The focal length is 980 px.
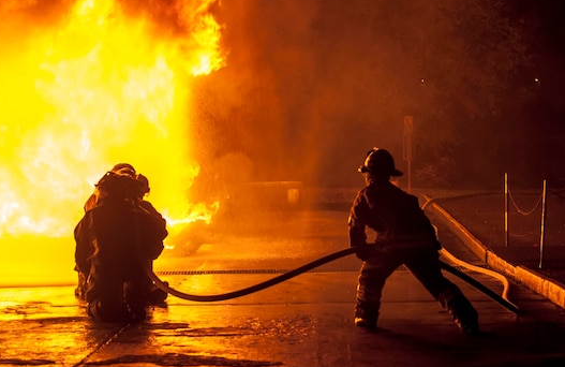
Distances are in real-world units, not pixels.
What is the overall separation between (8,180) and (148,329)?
28.4 ft

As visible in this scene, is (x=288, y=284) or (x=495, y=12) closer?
(x=288, y=284)

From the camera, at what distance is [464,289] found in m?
11.5

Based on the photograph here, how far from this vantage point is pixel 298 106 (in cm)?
3393

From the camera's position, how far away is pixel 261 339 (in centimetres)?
870

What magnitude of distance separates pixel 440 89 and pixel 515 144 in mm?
4154

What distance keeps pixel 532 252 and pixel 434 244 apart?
5.59 metres

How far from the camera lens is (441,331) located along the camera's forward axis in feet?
29.3

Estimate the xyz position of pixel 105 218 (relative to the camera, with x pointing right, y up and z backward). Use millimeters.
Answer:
(-1798, -354, -9971)

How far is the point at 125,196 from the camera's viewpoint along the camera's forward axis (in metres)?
10.2

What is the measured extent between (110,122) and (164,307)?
714 cm

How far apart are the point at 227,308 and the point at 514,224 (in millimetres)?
9957

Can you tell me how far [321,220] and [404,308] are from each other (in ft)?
38.0

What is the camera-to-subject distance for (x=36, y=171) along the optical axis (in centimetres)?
1695

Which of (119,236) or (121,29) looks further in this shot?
(121,29)

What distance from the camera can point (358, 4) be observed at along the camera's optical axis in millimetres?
33589

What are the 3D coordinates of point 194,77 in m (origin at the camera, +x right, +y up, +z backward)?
(-1.71, 2.05, -19.06)

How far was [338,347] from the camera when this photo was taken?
8289 millimetres

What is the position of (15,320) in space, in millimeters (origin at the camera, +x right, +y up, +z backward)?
(-2688, -1376, -9869)

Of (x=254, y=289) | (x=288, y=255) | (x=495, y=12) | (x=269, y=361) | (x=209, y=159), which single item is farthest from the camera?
(x=495, y=12)

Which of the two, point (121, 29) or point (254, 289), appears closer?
point (254, 289)

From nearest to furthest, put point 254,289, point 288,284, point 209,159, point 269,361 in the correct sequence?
point 269,361 < point 254,289 < point 288,284 < point 209,159

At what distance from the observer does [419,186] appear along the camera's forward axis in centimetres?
3261
